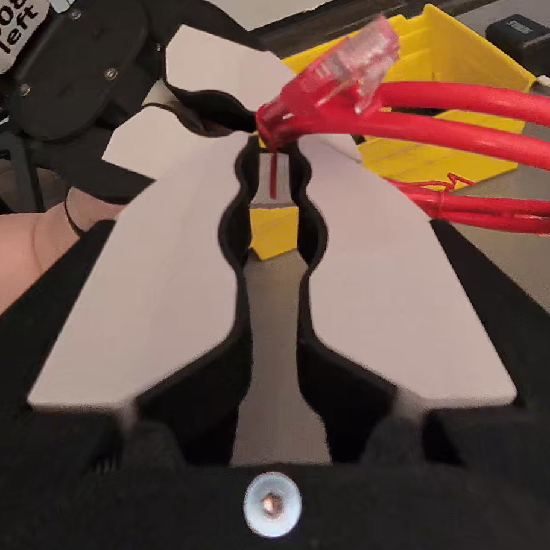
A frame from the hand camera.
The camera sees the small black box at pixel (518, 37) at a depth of 48 cm.
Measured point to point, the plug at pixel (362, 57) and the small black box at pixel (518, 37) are 53 cm apart.
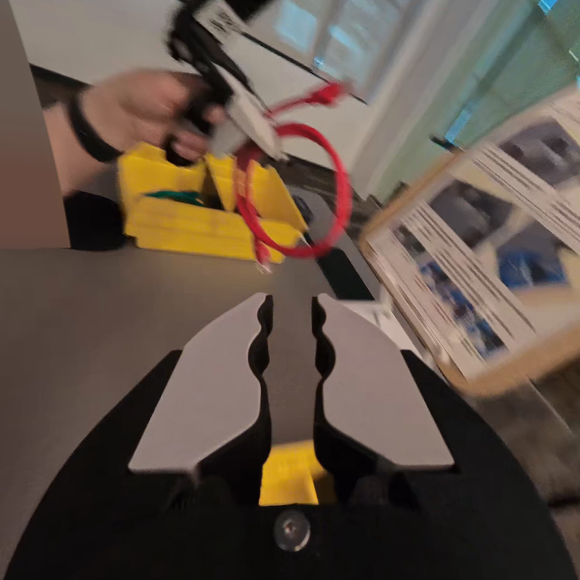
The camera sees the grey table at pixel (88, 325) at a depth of 38 cm.
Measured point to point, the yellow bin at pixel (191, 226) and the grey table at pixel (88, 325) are 21 cm apart.
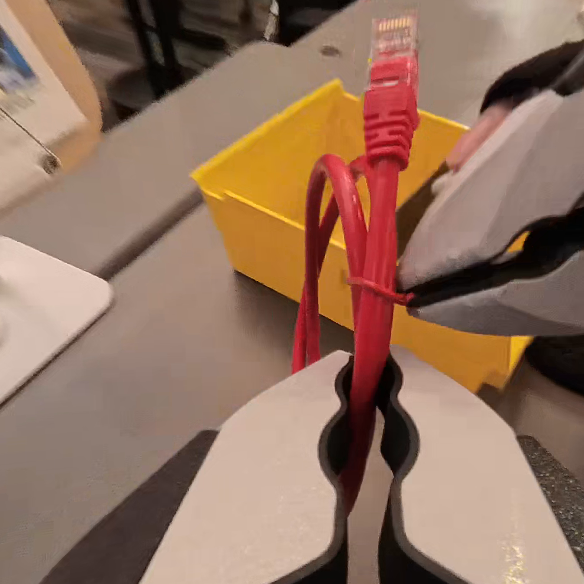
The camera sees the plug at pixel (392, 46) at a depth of 12 cm.
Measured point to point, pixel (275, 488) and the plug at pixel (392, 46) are 11 cm apart.
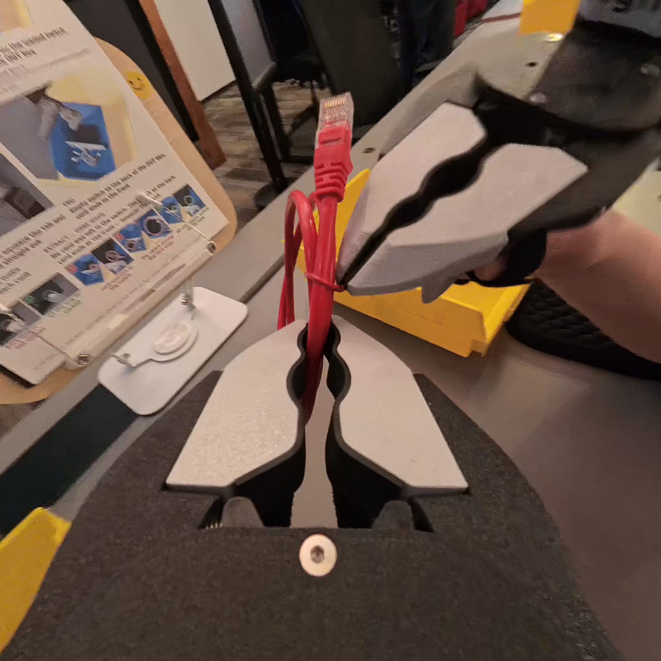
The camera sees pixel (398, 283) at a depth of 11 cm.
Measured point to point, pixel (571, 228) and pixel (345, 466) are 12 cm apart.
